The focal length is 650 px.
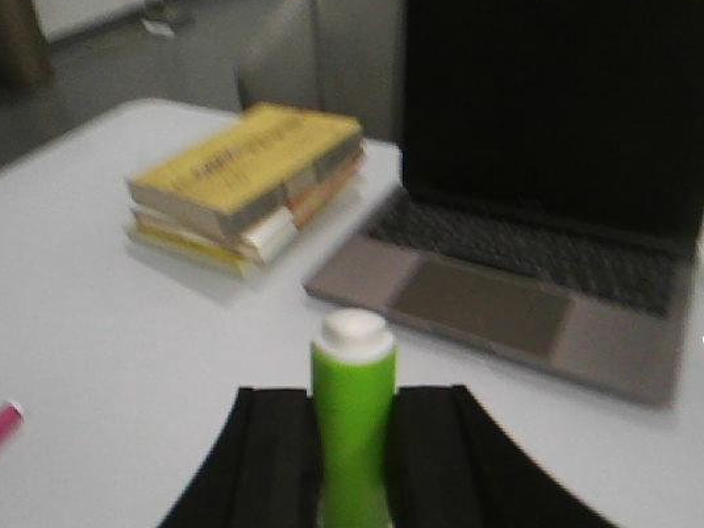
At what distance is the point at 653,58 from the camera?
21.67 inches

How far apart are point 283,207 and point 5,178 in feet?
1.35

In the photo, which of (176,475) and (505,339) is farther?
(505,339)

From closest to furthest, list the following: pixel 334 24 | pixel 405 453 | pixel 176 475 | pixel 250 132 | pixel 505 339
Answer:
pixel 405 453, pixel 176 475, pixel 505 339, pixel 250 132, pixel 334 24

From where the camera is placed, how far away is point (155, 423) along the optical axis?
469 mm

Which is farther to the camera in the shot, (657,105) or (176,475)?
(657,105)

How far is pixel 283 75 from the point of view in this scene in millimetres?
1068

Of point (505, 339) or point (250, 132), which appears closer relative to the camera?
point (505, 339)

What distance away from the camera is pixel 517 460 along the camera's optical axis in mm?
94

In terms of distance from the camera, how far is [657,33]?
54.2cm

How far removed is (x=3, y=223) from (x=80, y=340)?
0.855 feet

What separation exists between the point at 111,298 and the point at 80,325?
0.134ft

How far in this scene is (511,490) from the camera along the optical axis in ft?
0.28

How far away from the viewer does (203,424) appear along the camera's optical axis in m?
0.47

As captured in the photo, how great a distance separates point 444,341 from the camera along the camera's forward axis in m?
0.53

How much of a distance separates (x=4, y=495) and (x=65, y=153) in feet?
1.81

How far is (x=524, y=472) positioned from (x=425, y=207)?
1.945ft

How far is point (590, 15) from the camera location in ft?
1.84

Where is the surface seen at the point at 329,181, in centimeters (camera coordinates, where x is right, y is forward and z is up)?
(-2.4, 68.9, 8.8)

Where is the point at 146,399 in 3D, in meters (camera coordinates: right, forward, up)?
(-0.155, 0.489, -0.102)

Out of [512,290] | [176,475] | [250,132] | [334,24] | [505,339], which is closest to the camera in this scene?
[176,475]

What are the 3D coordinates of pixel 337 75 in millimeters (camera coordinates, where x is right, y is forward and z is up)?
(-24, 1090, 316)

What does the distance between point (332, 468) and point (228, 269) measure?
511 millimetres
